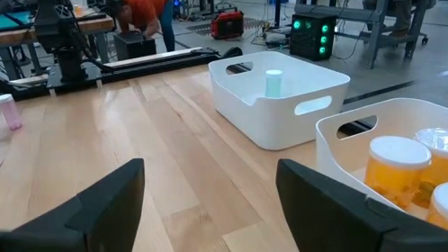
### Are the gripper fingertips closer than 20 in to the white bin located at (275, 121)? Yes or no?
yes

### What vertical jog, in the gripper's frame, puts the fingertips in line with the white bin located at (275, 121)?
down 2.7 in

